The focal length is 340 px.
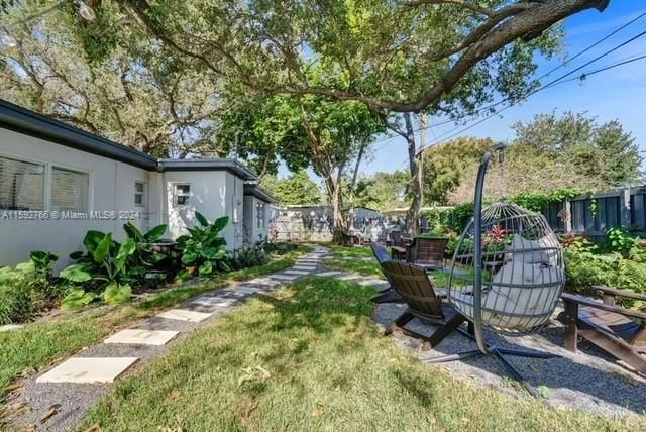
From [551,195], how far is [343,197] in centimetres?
1608

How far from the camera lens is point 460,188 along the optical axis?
23.3 m

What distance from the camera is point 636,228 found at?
636 centimetres

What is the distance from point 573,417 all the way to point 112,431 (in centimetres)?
316

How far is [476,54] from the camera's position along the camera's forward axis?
363cm

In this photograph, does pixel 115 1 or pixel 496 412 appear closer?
pixel 496 412

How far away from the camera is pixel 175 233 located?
9469mm

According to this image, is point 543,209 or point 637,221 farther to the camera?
point 543,209

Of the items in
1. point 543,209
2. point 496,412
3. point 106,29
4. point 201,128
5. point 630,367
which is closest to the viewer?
point 496,412

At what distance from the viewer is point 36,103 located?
13.1m

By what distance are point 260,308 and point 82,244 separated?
456 centimetres

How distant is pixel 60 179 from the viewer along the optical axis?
663 cm

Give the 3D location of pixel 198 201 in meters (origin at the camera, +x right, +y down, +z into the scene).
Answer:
(-3.38, -0.40, 9.32)

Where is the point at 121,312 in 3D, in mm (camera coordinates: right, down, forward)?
(-2780, 1331, 4742)

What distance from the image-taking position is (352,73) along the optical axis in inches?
255

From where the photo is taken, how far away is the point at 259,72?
7.07 metres

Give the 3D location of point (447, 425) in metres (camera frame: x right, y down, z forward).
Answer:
(0.85, 1.44, 2.36)

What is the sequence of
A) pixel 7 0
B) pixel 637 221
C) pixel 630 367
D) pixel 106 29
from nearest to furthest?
pixel 630 367, pixel 7 0, pixel 106 29, pixel 637 221

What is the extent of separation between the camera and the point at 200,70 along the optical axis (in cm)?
708

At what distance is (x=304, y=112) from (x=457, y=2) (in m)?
12.2

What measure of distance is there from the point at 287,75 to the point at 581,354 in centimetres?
708

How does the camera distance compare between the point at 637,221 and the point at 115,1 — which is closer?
the point at 115,1

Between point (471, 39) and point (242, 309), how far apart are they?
4.64 metres
